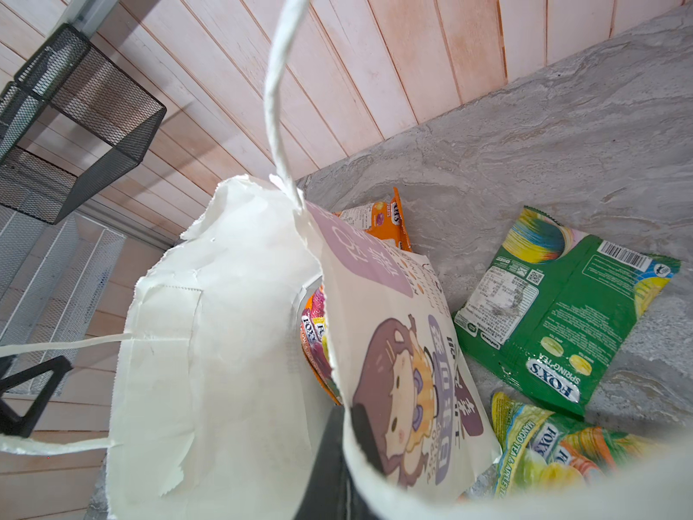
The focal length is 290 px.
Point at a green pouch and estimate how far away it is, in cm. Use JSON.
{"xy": [566, 306], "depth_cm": 27.5}
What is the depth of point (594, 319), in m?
0.262
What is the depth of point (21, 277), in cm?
56.5
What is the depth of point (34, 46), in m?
0.446
